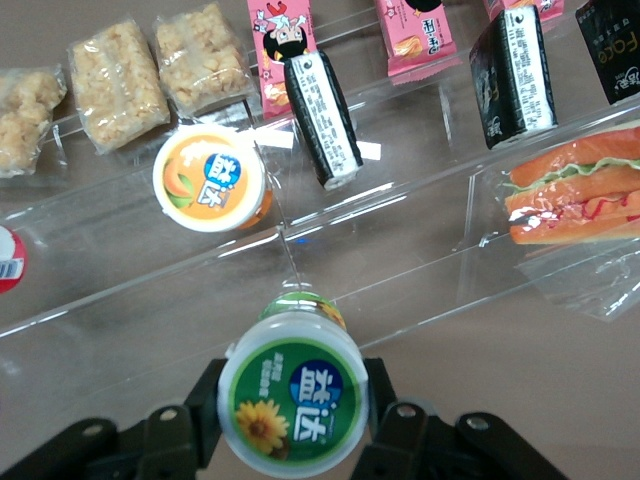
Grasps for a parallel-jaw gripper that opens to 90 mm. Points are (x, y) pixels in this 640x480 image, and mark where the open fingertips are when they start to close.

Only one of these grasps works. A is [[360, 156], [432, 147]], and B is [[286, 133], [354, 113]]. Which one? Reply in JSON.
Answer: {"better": "B", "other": "finger_hits_object"}

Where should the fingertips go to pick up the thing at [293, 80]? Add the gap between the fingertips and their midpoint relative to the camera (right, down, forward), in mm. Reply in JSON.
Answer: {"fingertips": [[283, 141], [361, 119]], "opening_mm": 53, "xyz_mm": [-1, -71, 250]}

